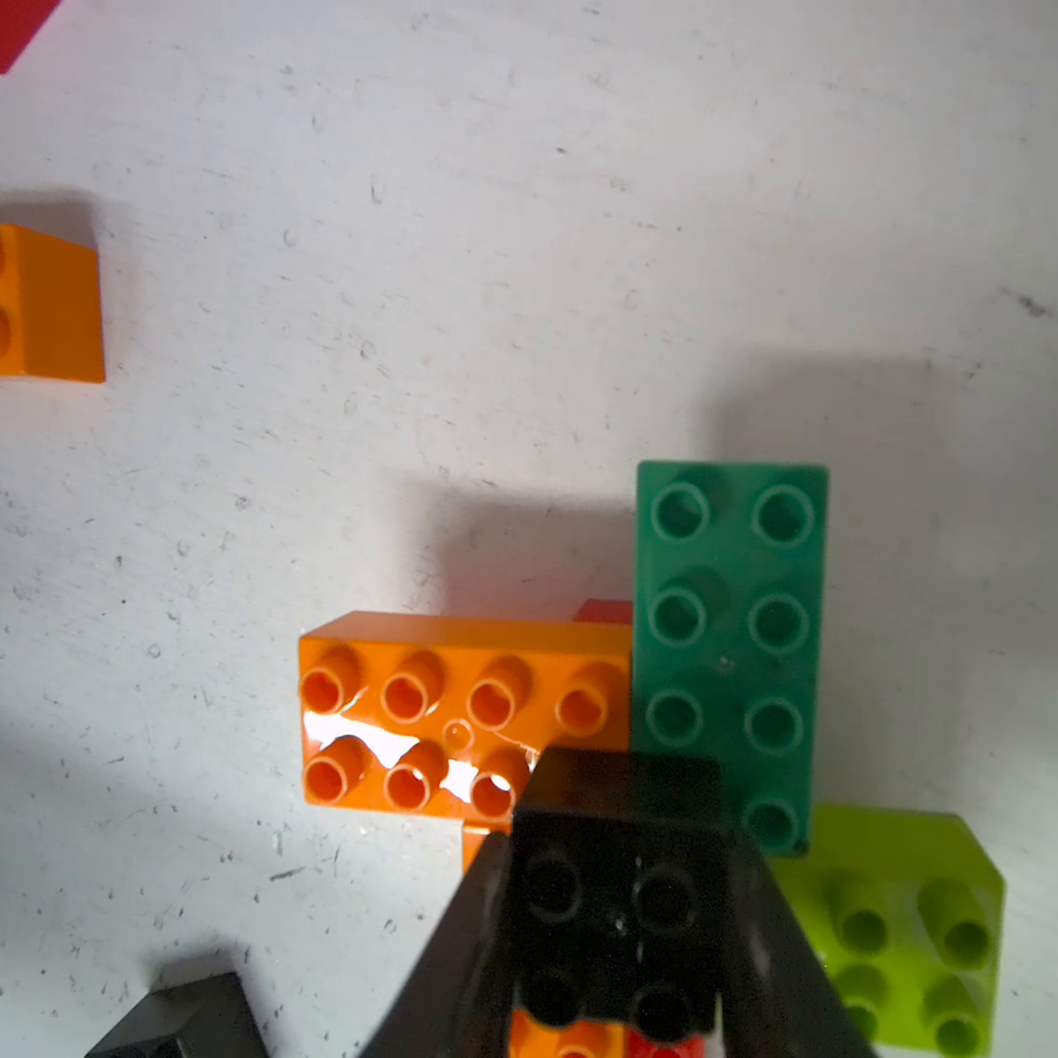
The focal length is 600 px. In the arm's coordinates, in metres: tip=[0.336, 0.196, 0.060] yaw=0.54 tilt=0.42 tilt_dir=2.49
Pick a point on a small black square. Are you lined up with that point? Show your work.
Small black square: at (619, 923)
Spot straight below the gripper: (620, 861)
Gap right in the image ≈ 0.002 m
Gap up in the image ≈ -0.001 m
Image right, in the arm's axes = (cos(yaw), sin(yaw)) = (cos(0.54), sin(0.54)) = (0.858, 0.514)
Image up, in the arm's axes = (-sin(yaw), cos(yaw)) = (-0.514, 0.858)
Move = gap right · image right + gap up · image up = 0.002 · (0.858, 0.514) + (-0.001) · (-0.514, 0.858) = (0.002, 0.000) m
Goal = tip + move = (0.336, 0.196) + (0.002, 0.000) = (0.338, 0.196) m
Distance to move = √(0.002² + 0.000²) = 0.002 m
Lined up (within 0.02 m)? 0.002 < 0.02, so yes
